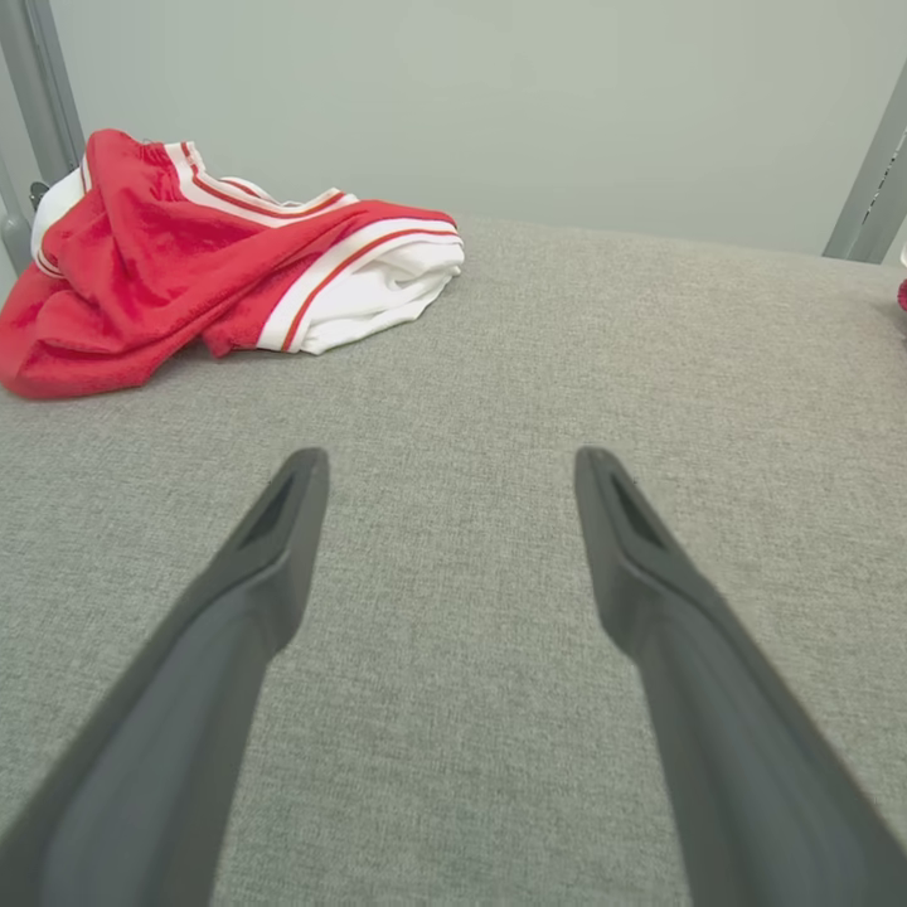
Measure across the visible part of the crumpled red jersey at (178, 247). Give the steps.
Actual size ≈ 23.5 cm
Endpoints: (20, 276), (407, 206)
Size in pixels = √((407 − 20)² + (276 − 206)²) = 393 px
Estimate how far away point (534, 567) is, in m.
0.219
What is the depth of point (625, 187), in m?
0.745
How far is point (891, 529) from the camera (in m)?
0.233
